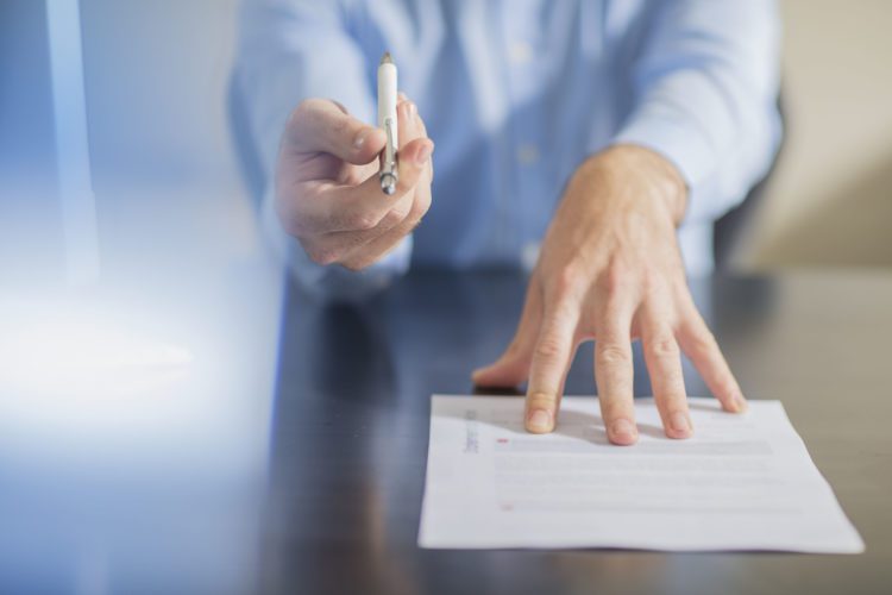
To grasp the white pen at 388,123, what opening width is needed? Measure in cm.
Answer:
1.0 centimeters
